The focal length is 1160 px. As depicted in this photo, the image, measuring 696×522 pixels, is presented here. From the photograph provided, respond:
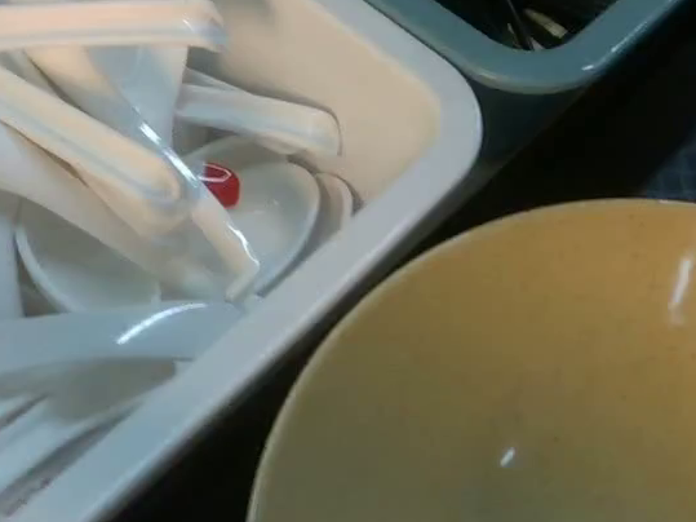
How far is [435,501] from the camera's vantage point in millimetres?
364

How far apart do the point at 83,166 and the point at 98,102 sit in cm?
2.4

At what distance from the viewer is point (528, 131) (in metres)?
0.46

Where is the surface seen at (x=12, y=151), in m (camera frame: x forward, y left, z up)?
(0.378, 0.105, 0.034)

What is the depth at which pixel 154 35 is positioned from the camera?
1.311ft

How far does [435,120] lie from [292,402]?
107mm

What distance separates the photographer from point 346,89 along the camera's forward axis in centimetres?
41.2

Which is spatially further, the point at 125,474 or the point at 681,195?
the point at 681,195

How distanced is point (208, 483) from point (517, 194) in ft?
0.55

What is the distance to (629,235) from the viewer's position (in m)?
0.36

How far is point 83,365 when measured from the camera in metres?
0.35

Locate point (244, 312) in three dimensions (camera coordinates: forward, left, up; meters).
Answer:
(0.354, 0.031, -0.015)

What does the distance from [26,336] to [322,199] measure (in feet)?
0.39

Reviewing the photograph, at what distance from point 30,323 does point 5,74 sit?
0.08 meters

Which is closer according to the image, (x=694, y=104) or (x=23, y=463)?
(x=23, y=463)

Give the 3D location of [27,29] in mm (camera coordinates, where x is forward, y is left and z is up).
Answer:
(386, 101, 73)

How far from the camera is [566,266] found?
366 mm

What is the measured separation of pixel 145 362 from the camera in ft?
1.14

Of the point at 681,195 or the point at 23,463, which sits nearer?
the point at 23,463

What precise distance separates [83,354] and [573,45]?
0.613 feet

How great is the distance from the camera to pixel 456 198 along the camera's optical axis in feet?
1.22
